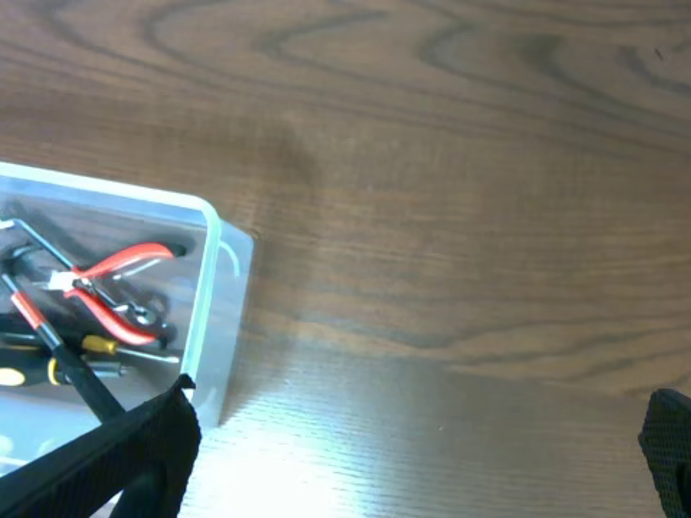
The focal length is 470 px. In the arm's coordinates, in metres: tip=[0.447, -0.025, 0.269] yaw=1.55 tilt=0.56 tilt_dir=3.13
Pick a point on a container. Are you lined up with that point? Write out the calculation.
Container: pixel (98, 216)
Where the gripper would land: (419, 345)
Error right in the picture ≈ -0.267 m
Error up in the picture ≈ 0.102 m
Picture right, in the arm's axes = (cos(yaw), sin(yaw)) = (cos(1.55), sin(1.55)) = (0.021, 1.000)
Picture up, in the arm's axes = (-sin(yaw), cos(yaw)) = (-1.000, 0.021)
Move = error right × picture right + error up × picture up = -0.267 × (0.021, 1.000) + 0.102 × (-1.000, 0.021) = (-0.108, -0.265) m
Goal = tip + move = (0.447, -0.025) + (-0.108, -0.265) = (0.339, -0.290) m
Length of the move = √((-0.108)² + (-0.265)²) = 0.286 m
Lined up (within 0.02 m)? 0.286 ≥ 0.02, so no
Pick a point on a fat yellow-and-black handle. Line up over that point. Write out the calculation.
Fat yellow-and-black handle: pixel (12, 366)
Where the gripper would land: (419, 345)
Error right in the picture ≈ -0.306 m
Error up in the picture ≈ -0.017 m
Picture right, in the arm's axes = (cos(yaw), sin(yaw)) = (cos(1.55), sin(1.55)) = (0.021, 1.000)
Picture up, in the arm's axes = (-sin(yaw), cos(yaw)) = (-1.000, 0.021)
Move = error right × picture right + error up × picture up = -0.306 × (0.021, 1.000) + (-0.017) × (-1.000, 0.021) = (0.011, -0.306) m
Goal = tip + move = (0.447, -0.025) + (0.011, -0.306) = (0.458, -0.331) m
Length of the move = √(0.011² + (-0.306)²) = 0.306 m
Lined up already (within 0.02 m)? 0.306 ≥ 0.02, so no
